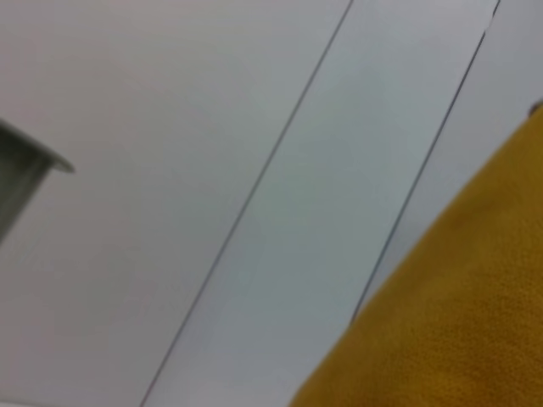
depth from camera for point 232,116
roughly 54.3 centimetres
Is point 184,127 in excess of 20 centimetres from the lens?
yep
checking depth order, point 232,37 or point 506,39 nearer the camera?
point 232,37
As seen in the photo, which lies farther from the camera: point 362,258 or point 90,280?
point 362,258
